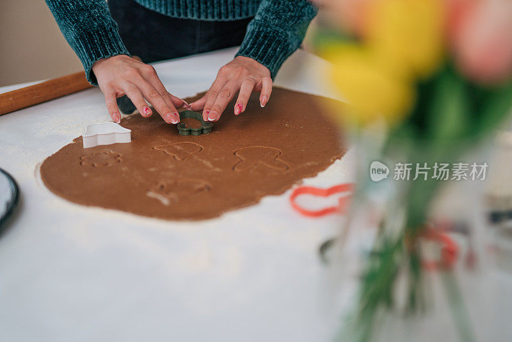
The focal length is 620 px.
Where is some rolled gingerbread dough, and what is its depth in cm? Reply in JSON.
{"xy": [200, 161], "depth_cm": 92.4}
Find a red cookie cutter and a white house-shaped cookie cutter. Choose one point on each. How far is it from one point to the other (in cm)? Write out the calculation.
Red cookie cutter: at (322, 194), depth ≈ 84.4 cm
White house-shaped cookie cutter: at (105, 134), depth ≈ 98.8 cm
Gap across the image ≈ 34.0 cm
Depth gap = 98.8 - 84.4 = 14.4 cm
Total distance = sqrt(gap across the image^2 + depth gap^2) = sqrt(34.0^2 + 14.4^2) = 36.9 cm
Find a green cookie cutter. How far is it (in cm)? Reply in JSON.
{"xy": [194, 130], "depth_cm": 102.7}
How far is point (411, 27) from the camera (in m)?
0.523
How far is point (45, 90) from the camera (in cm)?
118.9
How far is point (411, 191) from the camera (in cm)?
57.0
